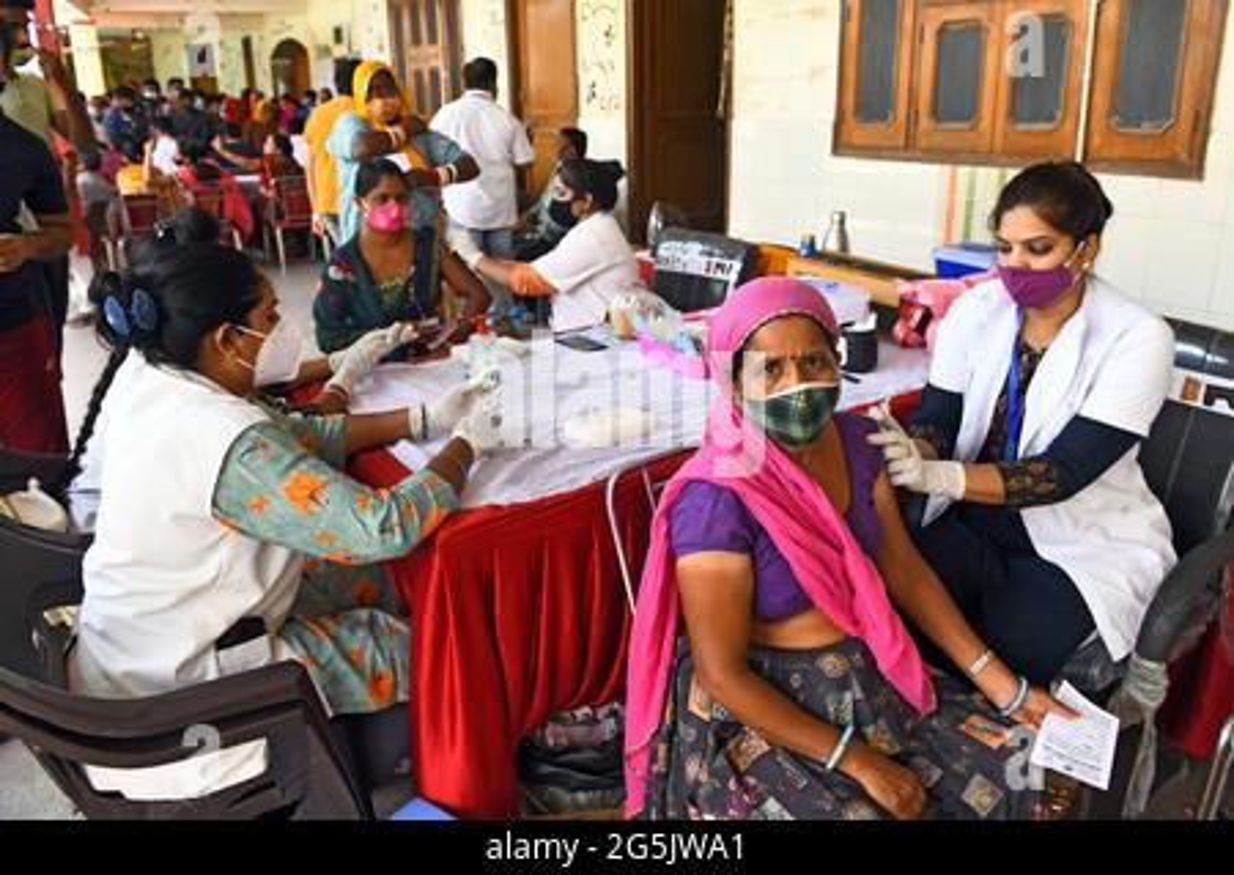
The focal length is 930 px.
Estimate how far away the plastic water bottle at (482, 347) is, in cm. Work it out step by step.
Edges: (482, 317), (485, 377)
Physical size ≈ 13.3 cm
Size in the image = √((485 - 482)² + (377 - 317)²) = 60 px
Depth = focal length × physical size / size in the image = 930 × 13.3 / 60 = 206.2 cm
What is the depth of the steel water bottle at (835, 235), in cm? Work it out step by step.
Edges: (836, 209), (836, 255)
Physical size ≈ 17.3 cm
Size in the image = 255 - 209 = 46 px
Depth = focal length × physical size / size in the image = 930 × 17.3 / 46 = 349.8 cm
